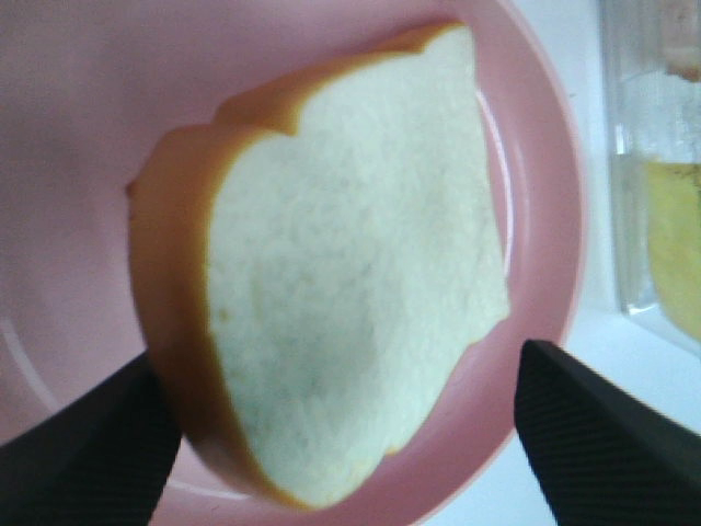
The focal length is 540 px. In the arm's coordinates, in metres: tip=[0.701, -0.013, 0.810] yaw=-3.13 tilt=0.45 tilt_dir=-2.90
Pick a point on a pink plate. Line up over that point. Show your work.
Pink plate: at (101, 76)
Going straight down, the gripper lands at: (256, 282)
Error right in the image: about -0.041 m
Error up in the image: about 0.064 m
Image right, in the arm's axes = (cos(yaw), sin(yaw)) = (cos(-3.13), sin(-3.13)) = (-1.000, -0.012)
Image up, in the arm's axes = (-sin(yaw), cos(yaw)) = (0.012, -1.000)
Move = error right * image right + error up * image up = -0.041 * (-1.000, -0.012) + 0.064 * (0.012, -1.000) = (0.042, -0.064) m
Target = tip + move = (0.701, -0.013) + (0.042, -0.064) = (0.743, -0.077) m
Distance to move = sqrt(0.042^2 + (-0.064)^2) = 0.077 m
Lined up already (within 0.02 m)? 0.077 >= 0.02, so no
